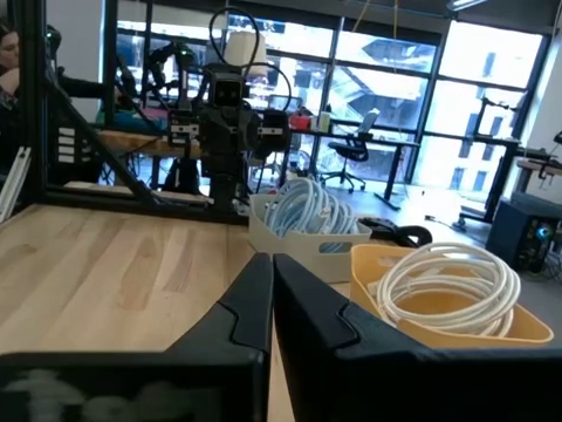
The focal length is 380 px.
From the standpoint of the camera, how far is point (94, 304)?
41.5 cm

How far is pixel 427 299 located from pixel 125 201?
0.556 m

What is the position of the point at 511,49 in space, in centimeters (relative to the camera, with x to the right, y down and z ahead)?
(245.0, -172.6, 428.8)

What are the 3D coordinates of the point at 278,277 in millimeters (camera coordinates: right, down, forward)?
(-1, 16, 92)

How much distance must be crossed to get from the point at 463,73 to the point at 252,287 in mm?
4884

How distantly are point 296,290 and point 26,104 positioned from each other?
0.746 m

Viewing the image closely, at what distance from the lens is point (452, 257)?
482 millimetres

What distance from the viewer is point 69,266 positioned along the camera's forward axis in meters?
0.482

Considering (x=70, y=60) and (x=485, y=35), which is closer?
(x=70, y=60)

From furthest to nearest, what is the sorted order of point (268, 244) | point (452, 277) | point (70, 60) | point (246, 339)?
1. point (70, 60)
2. point (268, 244)
3. point (452, 277)
4. point (246, 339)

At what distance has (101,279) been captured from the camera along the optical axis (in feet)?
1.538

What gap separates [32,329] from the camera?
1.168ft

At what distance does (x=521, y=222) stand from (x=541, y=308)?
776 mm

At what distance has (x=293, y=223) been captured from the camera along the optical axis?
23.27 inches

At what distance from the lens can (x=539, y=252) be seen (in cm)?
318.2

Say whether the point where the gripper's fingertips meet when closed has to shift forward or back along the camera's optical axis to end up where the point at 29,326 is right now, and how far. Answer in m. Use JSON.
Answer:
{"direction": "forward", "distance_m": 0.249}

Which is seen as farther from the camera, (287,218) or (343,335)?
(287,218)

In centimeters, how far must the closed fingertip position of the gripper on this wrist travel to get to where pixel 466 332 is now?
33.9

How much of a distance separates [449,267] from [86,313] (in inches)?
17.12

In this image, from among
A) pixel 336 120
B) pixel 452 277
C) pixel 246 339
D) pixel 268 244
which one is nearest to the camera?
pixel 246 339

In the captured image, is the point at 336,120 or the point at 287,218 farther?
the point at 336,120

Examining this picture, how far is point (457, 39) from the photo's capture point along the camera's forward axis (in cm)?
420.2

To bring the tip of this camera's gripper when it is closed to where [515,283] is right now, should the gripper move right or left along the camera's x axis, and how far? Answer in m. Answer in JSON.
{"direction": "right", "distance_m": 0.239}

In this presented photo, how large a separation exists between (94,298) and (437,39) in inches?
181.53

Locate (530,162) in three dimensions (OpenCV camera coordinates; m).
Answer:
(2.170, -0.425, 3.522)

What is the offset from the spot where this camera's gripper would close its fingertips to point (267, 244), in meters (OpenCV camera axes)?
(-0.023, 0.035, 0.493)

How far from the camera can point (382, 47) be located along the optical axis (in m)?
4.129
